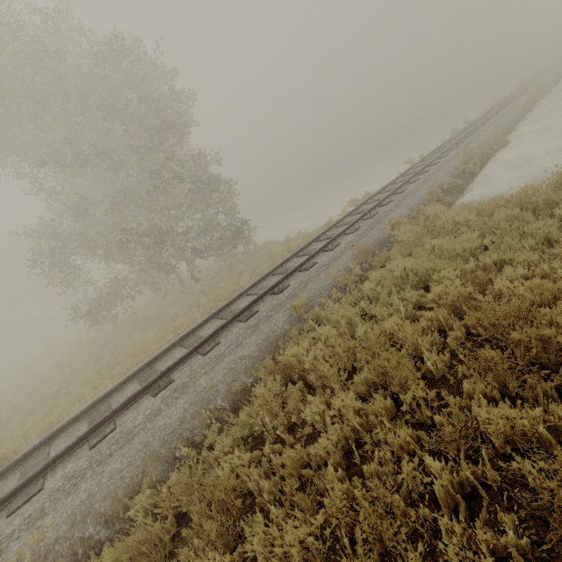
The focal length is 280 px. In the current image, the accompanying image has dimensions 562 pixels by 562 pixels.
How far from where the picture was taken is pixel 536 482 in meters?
2.44

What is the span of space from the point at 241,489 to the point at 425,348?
11.0ft

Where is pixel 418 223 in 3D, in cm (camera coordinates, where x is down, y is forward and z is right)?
(-180, 877, 429)

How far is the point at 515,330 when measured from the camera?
3.79 meters

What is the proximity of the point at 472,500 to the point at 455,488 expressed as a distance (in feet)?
0.58

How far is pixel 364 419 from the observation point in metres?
3.79

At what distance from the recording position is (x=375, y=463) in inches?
128

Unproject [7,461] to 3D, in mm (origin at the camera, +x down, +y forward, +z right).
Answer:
(4914, 7652, -7449)

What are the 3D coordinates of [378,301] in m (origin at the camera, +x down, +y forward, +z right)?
(0.45, 6.18, 2.15)

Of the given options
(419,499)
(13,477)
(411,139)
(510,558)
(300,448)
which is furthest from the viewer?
(411,139)

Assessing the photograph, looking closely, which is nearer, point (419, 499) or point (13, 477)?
point (419, 499)

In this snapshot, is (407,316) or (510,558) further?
(407,316)

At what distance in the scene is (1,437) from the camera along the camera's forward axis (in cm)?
952

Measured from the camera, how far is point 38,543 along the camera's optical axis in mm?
4188

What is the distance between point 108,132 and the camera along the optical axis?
1419 cm

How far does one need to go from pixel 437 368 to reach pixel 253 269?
12.3m

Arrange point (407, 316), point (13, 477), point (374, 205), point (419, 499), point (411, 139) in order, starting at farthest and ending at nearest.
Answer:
point (411, 139), point (374, 205), point (13, 477), point (407, 316), point (419, 499)

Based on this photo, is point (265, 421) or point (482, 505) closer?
point (482, 505)

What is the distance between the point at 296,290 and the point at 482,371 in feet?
17.9

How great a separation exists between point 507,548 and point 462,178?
13.3 metres

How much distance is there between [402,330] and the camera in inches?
180
